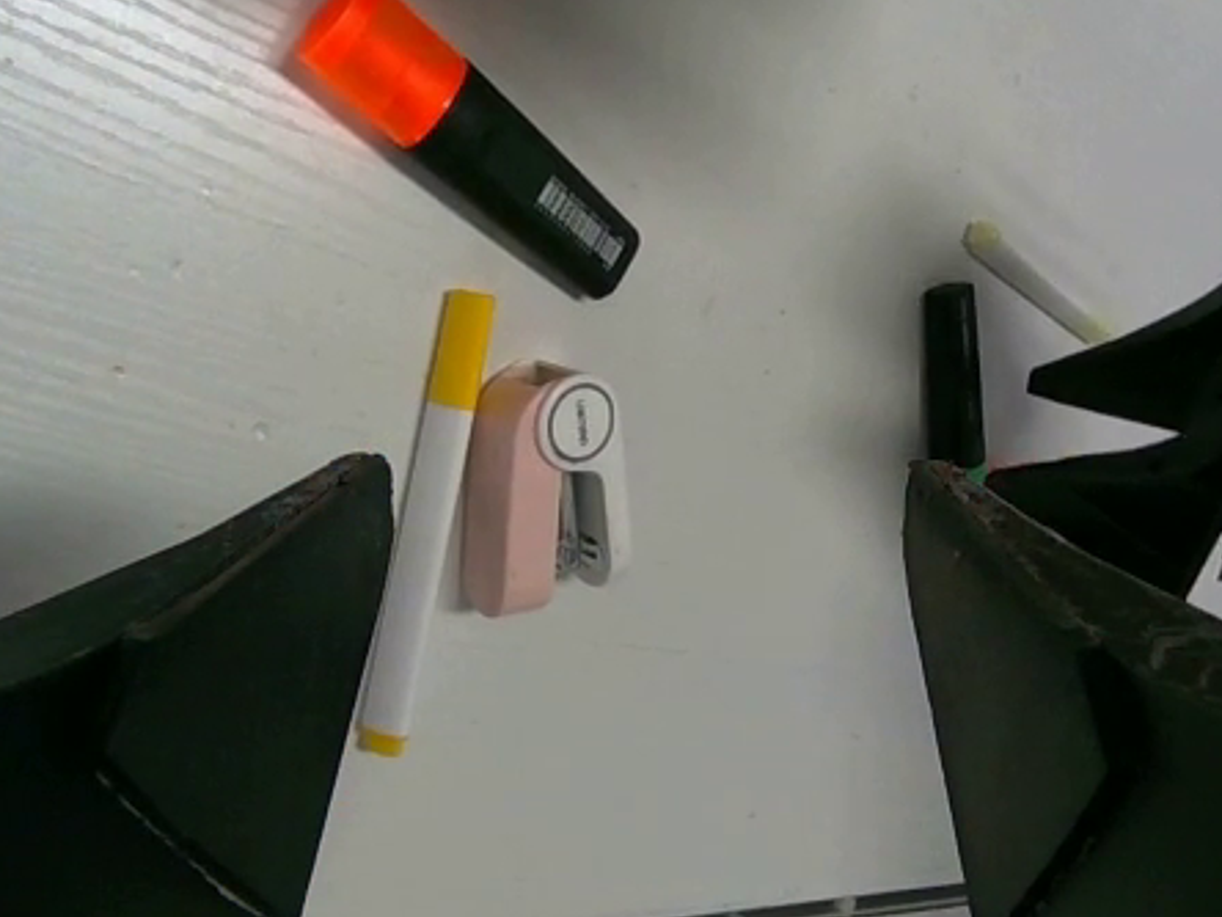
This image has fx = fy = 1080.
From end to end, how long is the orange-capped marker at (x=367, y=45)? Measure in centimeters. It comes to about 10.4 centimeters.
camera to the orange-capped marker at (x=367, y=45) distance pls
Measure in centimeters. The depth is 24.1 centimeters.
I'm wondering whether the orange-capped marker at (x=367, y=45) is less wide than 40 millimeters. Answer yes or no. yes
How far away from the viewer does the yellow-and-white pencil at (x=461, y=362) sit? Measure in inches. I'd say 11.0 inches.
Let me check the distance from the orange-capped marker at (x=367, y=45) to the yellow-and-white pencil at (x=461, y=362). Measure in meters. Roughly 0.081 meters.
